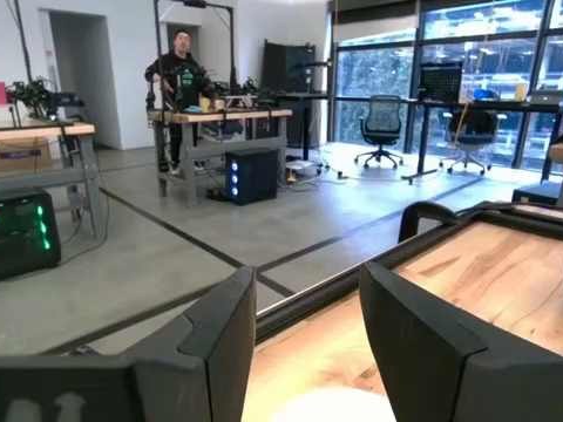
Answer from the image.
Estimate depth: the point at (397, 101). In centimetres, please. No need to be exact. 421 centimetres.
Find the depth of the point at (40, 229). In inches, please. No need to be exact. The camera is 78 inches from the point at (40, 229).
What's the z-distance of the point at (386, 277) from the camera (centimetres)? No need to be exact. It's roughly 10 centimetres from the lens.
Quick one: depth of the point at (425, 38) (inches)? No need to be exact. I'd estimate 175 inches.
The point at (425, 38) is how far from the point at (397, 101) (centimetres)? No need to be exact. ~94 centimetres
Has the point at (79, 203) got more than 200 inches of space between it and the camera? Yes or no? no
